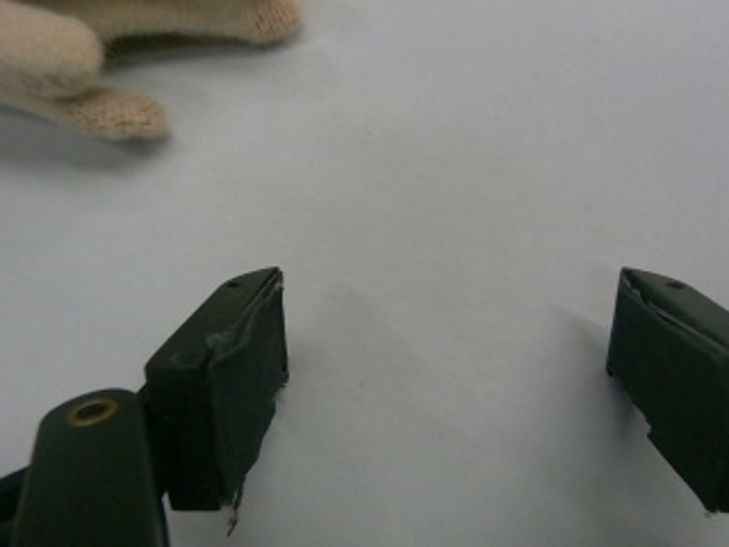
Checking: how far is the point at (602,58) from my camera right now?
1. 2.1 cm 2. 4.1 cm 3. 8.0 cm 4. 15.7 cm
4.
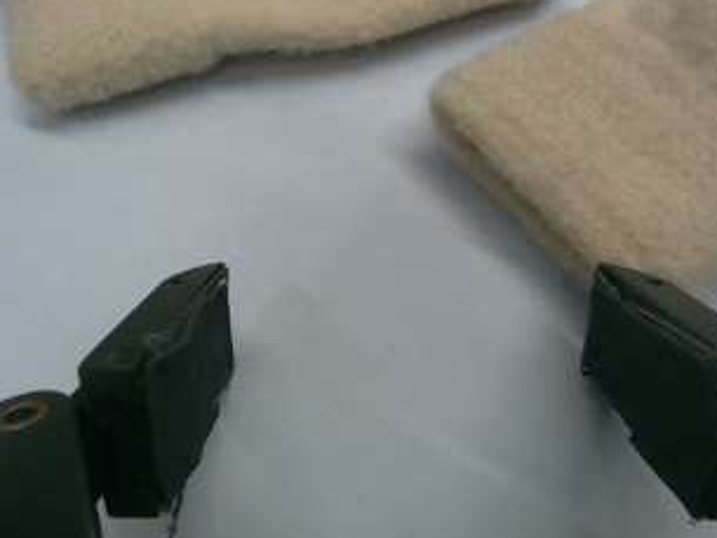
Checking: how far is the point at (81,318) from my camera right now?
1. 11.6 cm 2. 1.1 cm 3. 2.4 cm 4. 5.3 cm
1.
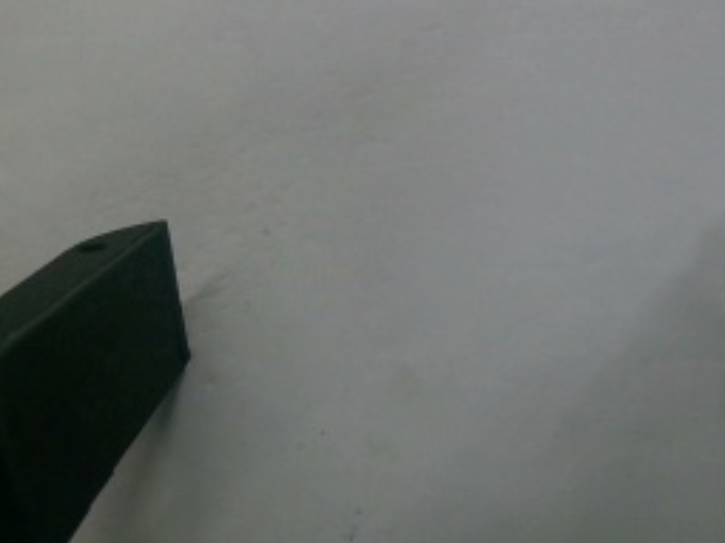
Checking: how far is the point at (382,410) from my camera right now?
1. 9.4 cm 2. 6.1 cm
1.
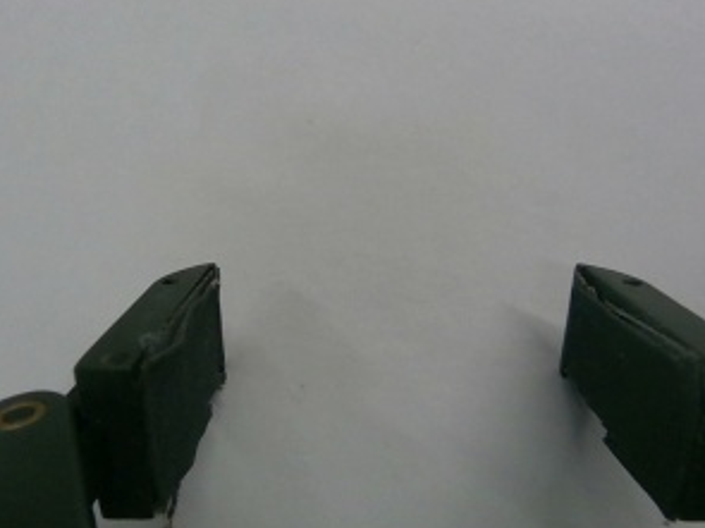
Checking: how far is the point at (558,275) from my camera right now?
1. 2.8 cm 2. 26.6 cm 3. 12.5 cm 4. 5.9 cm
3.
